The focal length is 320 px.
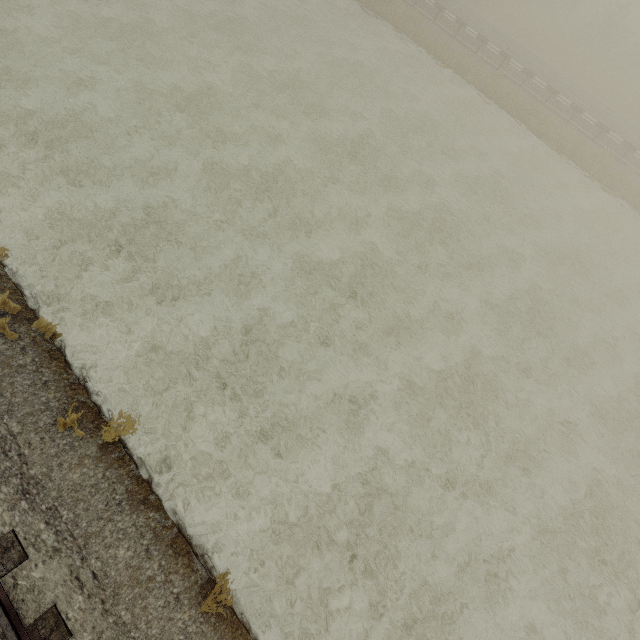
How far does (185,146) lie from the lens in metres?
12.4

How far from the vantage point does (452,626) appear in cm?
746

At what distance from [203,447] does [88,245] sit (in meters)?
6.89

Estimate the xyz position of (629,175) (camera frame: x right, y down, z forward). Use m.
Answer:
(18.35, -8.57, 18.97)

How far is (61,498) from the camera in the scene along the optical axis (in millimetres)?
5898

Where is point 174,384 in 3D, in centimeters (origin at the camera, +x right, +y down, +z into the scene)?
(-381, 169, 838)

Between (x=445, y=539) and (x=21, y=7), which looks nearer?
(x=445, y=539)

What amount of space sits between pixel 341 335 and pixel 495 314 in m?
6.47

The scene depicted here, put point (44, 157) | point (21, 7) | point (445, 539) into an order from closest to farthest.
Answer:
point (445, 539), point (44, 157), point (21, 7)

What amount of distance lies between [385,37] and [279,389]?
24637 millimetres

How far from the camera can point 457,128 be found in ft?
59.9

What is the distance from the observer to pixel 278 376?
9188mm

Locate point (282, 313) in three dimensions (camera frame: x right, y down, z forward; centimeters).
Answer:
(-119, -21, 1016)

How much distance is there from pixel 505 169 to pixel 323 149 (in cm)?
1049

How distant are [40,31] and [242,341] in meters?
16.1

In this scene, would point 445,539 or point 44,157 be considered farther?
point 44,157

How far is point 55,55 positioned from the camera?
506 inches

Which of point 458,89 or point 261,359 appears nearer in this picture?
point 261,359

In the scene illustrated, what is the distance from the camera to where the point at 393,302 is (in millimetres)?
11500

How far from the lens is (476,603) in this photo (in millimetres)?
7797

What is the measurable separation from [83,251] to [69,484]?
6.51 m

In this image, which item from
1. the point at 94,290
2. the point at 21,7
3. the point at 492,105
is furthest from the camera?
the point at 492,105

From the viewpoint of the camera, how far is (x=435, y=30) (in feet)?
75.0
